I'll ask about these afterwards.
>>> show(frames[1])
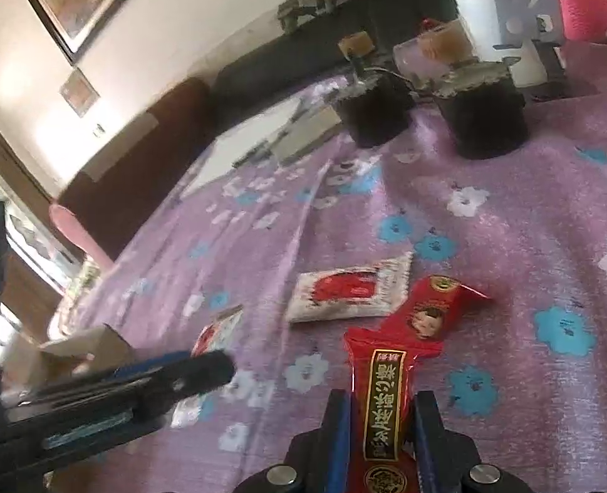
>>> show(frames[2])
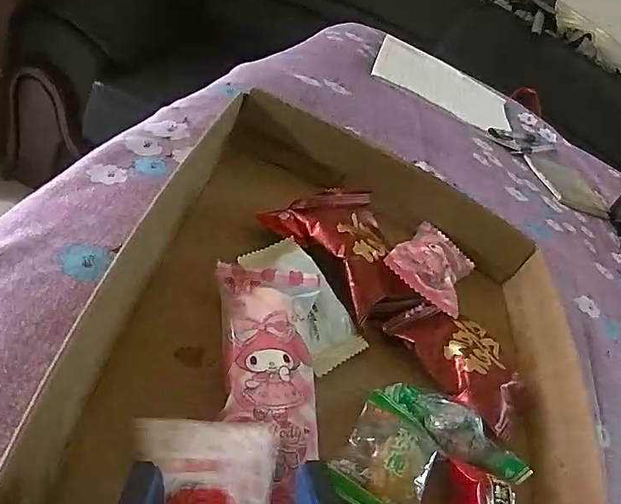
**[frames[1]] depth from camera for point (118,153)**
56.2 in

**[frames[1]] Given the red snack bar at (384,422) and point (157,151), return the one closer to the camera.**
the red snack bar at (384,422)

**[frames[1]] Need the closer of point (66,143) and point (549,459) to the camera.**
point (549,459)

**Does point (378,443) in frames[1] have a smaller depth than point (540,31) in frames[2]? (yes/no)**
yes

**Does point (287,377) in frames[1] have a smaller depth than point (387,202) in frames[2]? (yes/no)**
yes

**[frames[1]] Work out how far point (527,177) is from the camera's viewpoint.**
7.8 in

